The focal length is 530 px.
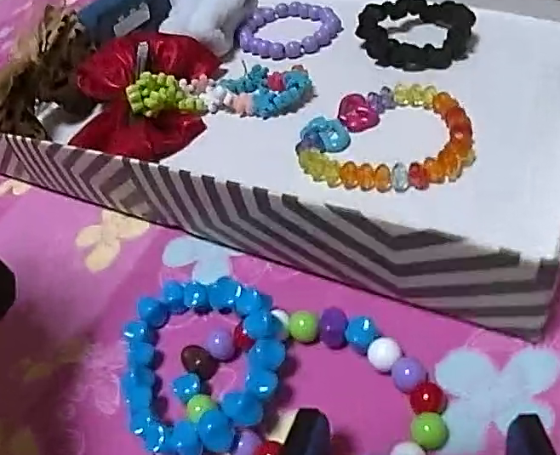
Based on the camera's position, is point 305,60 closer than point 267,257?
No

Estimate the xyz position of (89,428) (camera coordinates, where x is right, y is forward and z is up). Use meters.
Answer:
(-0.066, 0.155, -0.062)

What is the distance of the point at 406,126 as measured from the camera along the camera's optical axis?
0.717 ft

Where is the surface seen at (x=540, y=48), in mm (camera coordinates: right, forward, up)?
(134, 245, 101)

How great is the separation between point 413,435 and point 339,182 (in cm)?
10.4

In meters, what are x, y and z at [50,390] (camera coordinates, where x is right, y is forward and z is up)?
(-0.086, 0.171, -0.055)

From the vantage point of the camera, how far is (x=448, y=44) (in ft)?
0.80

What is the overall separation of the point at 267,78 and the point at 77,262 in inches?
5.02

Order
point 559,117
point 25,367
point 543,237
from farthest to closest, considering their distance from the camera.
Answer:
point 559,117
point 25,367
point 543,237

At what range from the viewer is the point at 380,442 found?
0.421 ft

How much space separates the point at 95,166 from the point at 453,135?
143 mm

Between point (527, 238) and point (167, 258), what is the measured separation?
13.2 cm

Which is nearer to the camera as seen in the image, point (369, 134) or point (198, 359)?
point (198, 359)

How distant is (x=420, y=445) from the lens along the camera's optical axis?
0.393 feet

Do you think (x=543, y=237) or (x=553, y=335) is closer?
(x=553, y=335)

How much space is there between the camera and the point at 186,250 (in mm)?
200

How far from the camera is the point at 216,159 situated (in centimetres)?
23.4

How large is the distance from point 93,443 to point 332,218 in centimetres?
10.4

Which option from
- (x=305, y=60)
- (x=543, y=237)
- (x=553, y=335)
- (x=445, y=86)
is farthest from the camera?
(x=305, y=60)

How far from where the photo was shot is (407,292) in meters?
0.15

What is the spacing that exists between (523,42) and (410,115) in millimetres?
95

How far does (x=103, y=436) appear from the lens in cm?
15.2

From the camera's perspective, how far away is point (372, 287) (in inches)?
6.24
